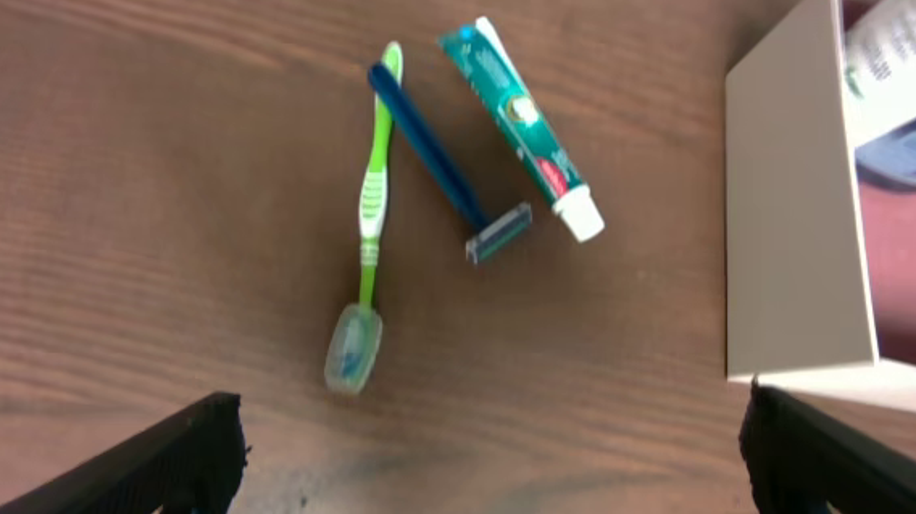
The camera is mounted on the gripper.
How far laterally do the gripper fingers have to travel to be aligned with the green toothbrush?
left 2.2 in
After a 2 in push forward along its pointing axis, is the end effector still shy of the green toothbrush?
yep
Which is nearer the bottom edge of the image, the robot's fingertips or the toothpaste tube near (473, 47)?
the robot's fingertips
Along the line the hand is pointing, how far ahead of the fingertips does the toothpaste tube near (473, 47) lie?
around 9.6 in
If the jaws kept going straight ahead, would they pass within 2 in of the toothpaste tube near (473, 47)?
yep
